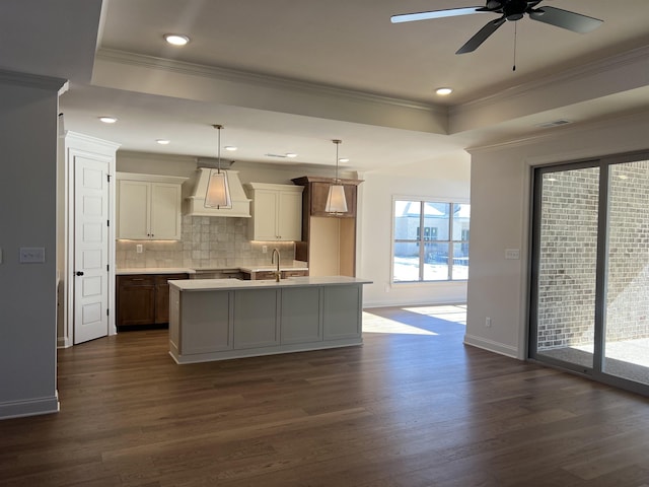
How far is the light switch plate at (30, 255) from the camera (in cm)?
349.0
